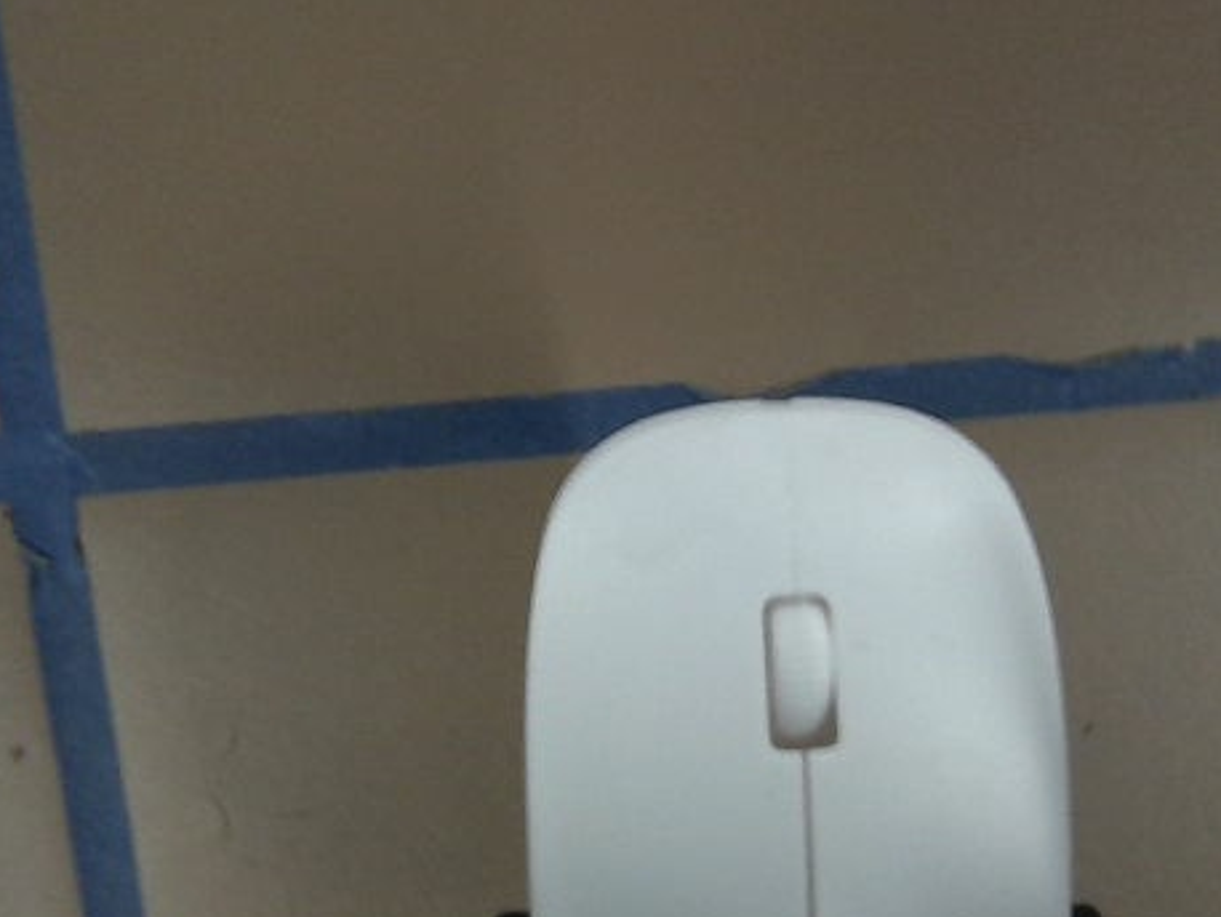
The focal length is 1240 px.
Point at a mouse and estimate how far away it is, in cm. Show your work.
Position in the image: (798, 755)
Edges: (529, 782), (1067, 782)
Span in the image = 1067 - 529 = 538 px
Physical span ≈ 6.3 cm
Depth = focal length · physical span / span in the image = 1240 · 6.3 / 538 = 14.5 cm
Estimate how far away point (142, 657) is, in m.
0.202
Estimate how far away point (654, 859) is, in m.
0.140
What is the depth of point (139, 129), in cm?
18.9
